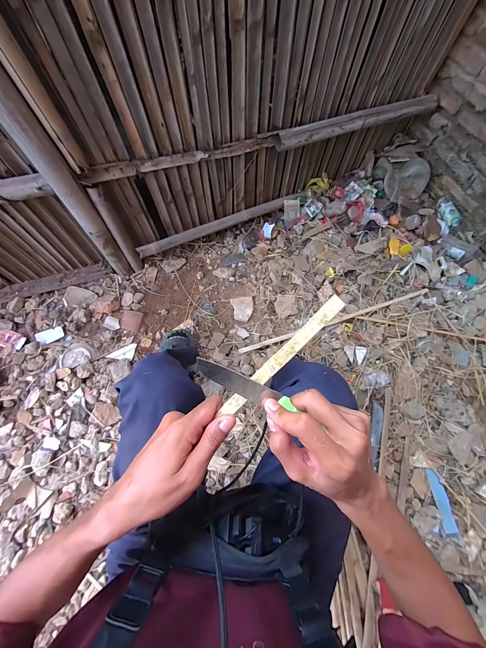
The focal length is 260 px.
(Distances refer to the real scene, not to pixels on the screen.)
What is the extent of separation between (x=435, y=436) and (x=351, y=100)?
4.310 feet

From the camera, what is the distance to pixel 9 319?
1.080 metres

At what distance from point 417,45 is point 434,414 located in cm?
135.8

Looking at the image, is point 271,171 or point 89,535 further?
point 271,171

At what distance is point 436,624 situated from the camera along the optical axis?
0.954ft

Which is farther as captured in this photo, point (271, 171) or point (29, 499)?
point (271, 171)

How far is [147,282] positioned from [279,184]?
0.771 m

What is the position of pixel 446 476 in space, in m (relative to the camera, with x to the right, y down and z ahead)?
(0.713, 0.536, 0.895)

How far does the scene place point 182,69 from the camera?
2.303ft

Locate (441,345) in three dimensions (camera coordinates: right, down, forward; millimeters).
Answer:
(803, 89, 1036)

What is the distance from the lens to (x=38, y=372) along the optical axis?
3.265ft

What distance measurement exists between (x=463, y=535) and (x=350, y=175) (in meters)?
1.556

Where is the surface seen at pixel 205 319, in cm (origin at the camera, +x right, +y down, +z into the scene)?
(-16.1, -2.0, 109.3)

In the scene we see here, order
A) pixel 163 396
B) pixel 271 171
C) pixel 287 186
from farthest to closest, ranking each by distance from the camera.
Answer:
pixel 287 186
pixel 271 171
pixel 163 396

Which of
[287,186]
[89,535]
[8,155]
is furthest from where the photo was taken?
[287,186]

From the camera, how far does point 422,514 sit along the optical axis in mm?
832

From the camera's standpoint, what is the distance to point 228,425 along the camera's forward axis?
0.262 metres

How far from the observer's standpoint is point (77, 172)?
30.03 inches

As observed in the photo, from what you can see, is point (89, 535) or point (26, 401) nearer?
point (89, 535)

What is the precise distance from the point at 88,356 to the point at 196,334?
428 mm

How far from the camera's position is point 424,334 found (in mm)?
1049

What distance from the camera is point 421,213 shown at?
4.040 feet

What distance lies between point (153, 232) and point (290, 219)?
2.133ft
